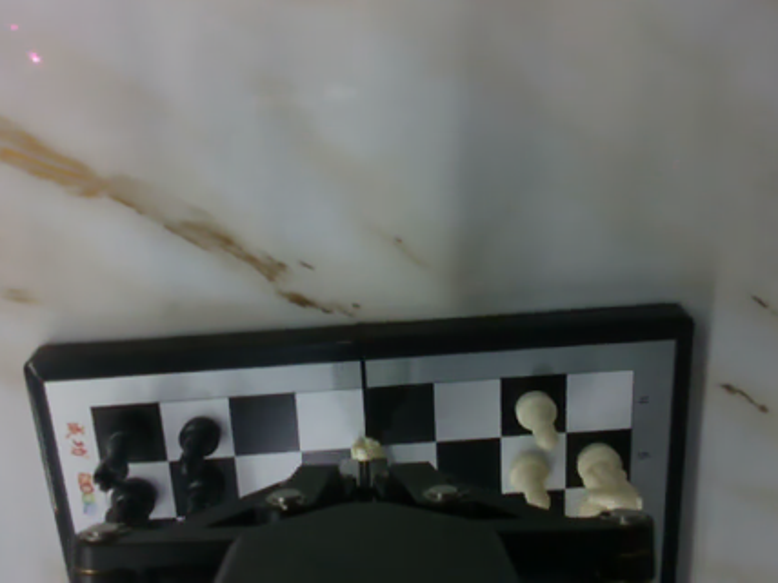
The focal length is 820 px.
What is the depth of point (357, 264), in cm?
26.8
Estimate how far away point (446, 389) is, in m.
0.267
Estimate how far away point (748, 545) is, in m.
0.312
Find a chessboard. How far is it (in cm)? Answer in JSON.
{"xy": [417, 384], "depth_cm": 26.6}
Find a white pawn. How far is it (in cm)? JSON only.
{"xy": [533, 407], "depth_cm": 26.4}
